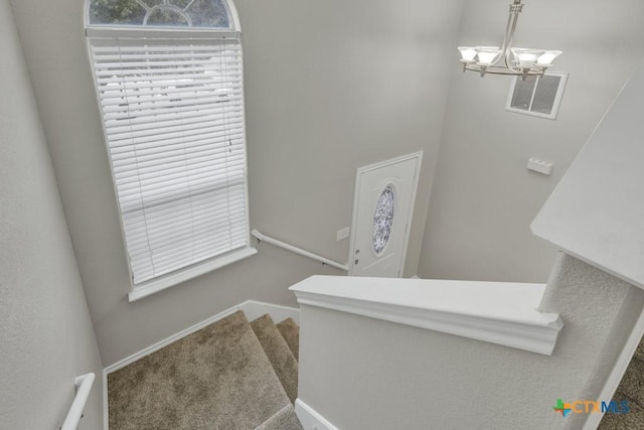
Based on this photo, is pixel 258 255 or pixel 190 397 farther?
pixel 258 255

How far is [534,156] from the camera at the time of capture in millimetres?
3441

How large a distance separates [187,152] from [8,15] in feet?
3.47

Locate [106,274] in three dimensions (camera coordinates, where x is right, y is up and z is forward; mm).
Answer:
(-1379, -379, 2373)

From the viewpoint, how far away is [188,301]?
2873 millimetres

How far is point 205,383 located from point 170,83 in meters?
2.02

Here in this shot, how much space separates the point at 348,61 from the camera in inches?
118

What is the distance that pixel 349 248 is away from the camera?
3.96m

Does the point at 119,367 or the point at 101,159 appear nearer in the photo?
the point at 101,159

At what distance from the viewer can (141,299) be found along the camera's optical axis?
2.58m

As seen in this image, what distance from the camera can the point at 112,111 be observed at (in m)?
2.05

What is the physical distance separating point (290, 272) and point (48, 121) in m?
2.18

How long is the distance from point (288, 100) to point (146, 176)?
1133 mm

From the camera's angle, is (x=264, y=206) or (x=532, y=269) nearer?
(x=264, y=206)

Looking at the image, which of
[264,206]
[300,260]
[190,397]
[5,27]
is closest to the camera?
[5,27]

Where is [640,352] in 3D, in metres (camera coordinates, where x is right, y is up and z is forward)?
(0.91, -0.39, 1.06)

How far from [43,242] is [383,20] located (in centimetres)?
284

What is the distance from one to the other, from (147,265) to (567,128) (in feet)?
11.6

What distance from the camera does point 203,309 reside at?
300 centimetres

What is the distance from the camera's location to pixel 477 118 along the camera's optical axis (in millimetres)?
3801

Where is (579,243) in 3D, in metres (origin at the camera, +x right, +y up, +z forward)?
(0.40, -0.04, 0.58)

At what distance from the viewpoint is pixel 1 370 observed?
0.89m

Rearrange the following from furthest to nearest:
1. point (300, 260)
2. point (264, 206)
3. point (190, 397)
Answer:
point (300, 260)
point (264, 206)
point (190, 397)
